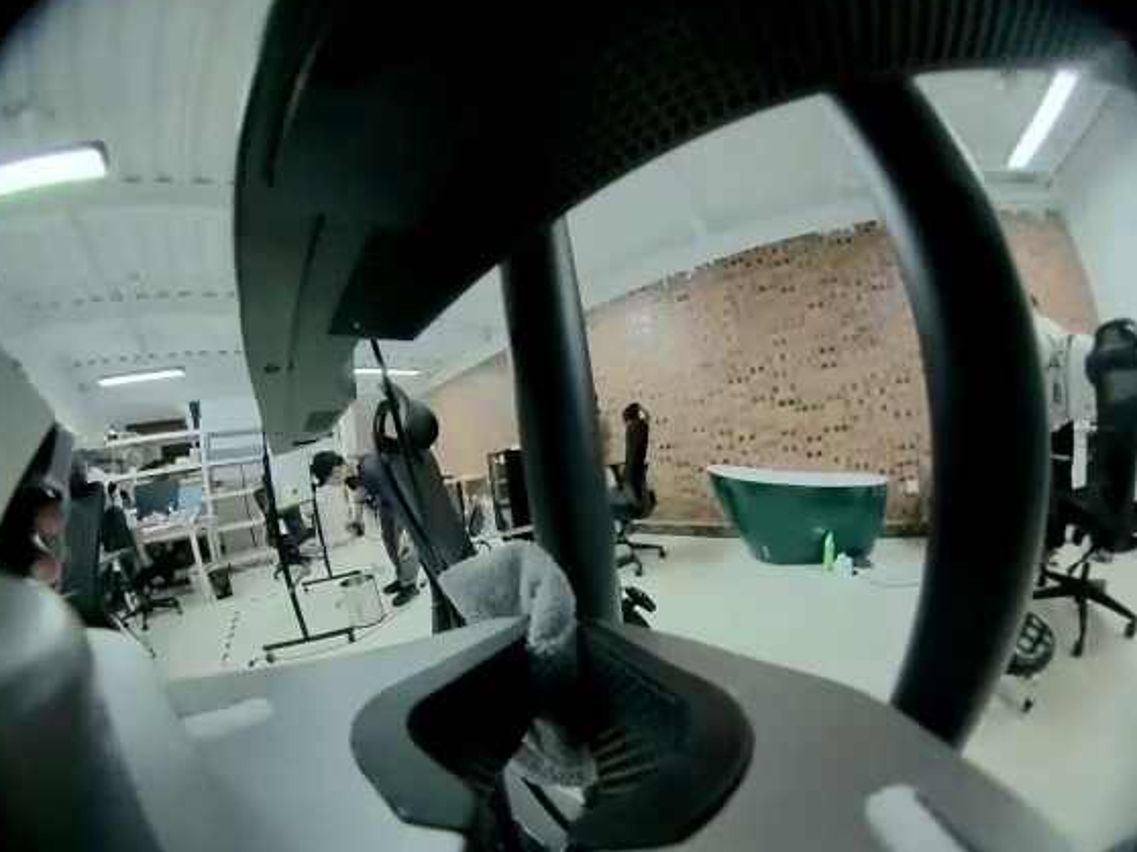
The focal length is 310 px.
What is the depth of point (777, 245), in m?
1.996
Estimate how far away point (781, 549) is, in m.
1.858
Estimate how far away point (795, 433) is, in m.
2.176
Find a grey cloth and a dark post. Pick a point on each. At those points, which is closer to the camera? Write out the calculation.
Grey cloth: pixel (516, 579), depth ≈ 11.1 cm
Dark post: pixel (540, 286), depth ≈ 16.5 cm
Compare the depths: 11.1 < 16.5
Closer to the camera: grey cloth
